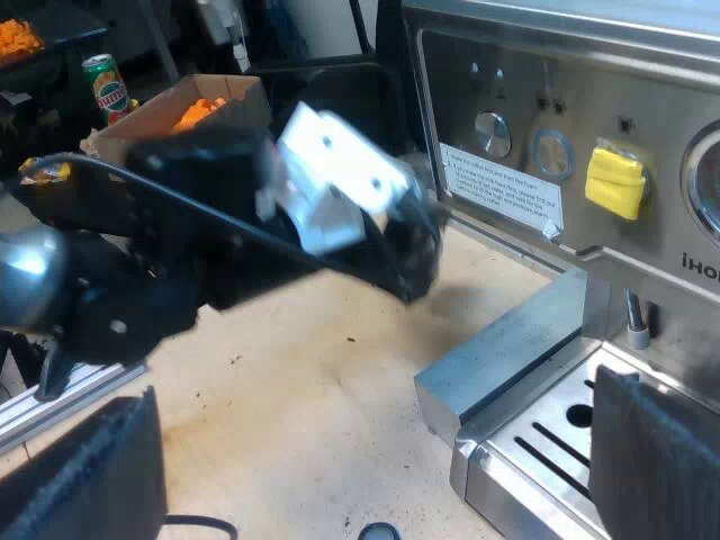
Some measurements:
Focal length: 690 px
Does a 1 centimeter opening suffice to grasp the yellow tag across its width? nope
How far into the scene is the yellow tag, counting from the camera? roughly 22.6 centimeters
